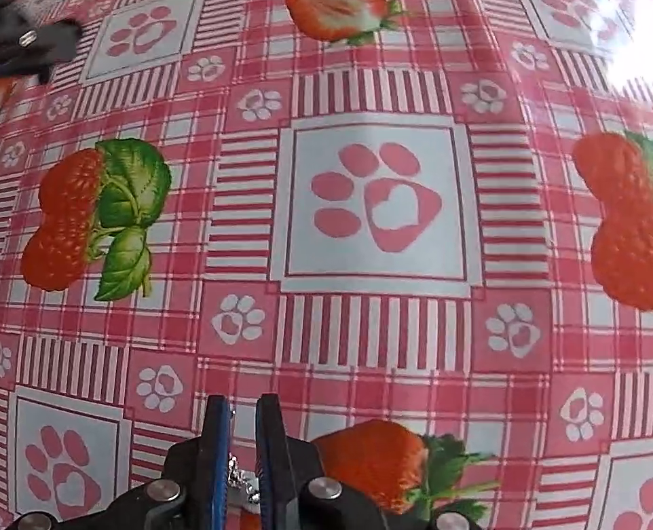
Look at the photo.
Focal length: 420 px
Input: How far is the point at (396, 441) from where the picture was taken (centimetres)? No need to be exact.
Output: About 13 cm.
Input: How far is the point at (205, 395) from where the picture was taken (centimetres)? No need to be exact.
Output: About 14 cm.
Input: How far is the point at (71, 41) from where the picture was taken (centimetres)? No need to be exact.
Output: About 15 cm.
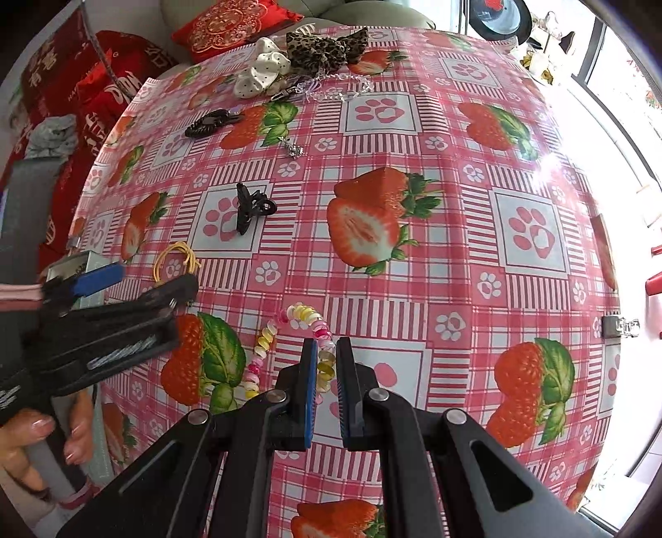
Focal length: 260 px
Input: How far is the point at (297, 472) from where the picture was taken (centimetres)? No need to be exact.
Output: About 14 cm.
Input: How far is the point at (333, 118) from where the picture was taken (centimetres)? No need to be exact.
Output: About 21 cm.
Input: How far is the point at (362, 190) from where the picture was taken (centimetres)? No need to be exact.
Output: About 18 cm.
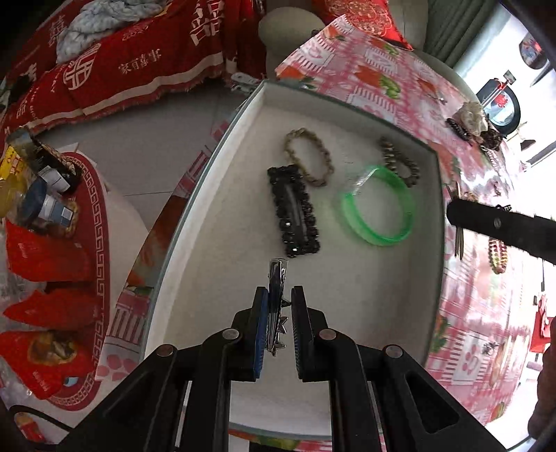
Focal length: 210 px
Input: How far is the point at (209, 309) from where the picture was taken (centimetres)? No need to be exact.
Output: About 15 cm.
Input: How far is the point at (323, 248) from where the picture was taken (centimetres)? No need to be exact.
Output: About 17 cm.
Input: How far is the point at (254, 234) from where the picture was taken (centimetres)? No need to be exact.
Output: About 16 cm.
